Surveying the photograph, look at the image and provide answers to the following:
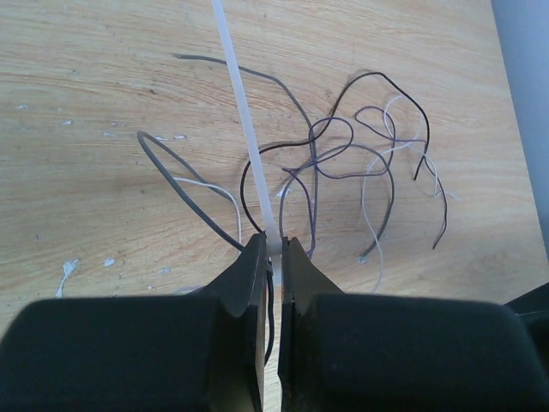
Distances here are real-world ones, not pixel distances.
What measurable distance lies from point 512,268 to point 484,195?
12.6 cm

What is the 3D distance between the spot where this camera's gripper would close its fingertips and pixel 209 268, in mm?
135

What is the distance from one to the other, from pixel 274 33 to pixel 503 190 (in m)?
0.449

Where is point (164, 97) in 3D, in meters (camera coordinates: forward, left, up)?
(0.274, 0.091, 0.090)

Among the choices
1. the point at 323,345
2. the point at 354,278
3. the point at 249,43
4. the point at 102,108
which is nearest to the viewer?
the point at 323,345

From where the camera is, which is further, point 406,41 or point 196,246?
point 406,41

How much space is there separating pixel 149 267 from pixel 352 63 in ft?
1.050

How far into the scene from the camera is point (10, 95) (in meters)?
0.220

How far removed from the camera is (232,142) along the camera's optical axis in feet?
0.985

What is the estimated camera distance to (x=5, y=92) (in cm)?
21.8

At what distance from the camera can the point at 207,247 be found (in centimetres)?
27.4

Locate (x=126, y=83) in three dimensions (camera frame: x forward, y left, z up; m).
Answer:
(0.260, 0.115, 0.096)

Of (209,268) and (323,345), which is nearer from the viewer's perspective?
(323,345)

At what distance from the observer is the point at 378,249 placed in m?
0.377

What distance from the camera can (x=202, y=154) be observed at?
28.4 centimetres

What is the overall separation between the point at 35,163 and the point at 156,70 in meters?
0.116

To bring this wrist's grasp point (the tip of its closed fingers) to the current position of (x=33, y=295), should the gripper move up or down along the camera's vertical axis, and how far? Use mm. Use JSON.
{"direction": "down", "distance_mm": 38}

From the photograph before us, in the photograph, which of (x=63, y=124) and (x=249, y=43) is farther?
(x=249, y=43)

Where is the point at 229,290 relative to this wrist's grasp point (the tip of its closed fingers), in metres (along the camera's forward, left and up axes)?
(-0.066, 0.005, -0.003)

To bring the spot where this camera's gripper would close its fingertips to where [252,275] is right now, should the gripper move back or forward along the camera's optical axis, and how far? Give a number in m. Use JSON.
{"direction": "back", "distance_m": 0.054}

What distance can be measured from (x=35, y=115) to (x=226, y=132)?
14.0 centimetres

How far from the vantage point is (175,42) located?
286 mm

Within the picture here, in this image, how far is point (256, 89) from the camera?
32.2 centimetres

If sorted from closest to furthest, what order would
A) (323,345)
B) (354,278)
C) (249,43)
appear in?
(323,345) → (249,43) → (354,278)

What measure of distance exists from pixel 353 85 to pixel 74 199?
0.316m

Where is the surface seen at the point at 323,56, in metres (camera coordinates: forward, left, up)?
(0.375, -0.055, 0.169)

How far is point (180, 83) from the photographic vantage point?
0.283 m
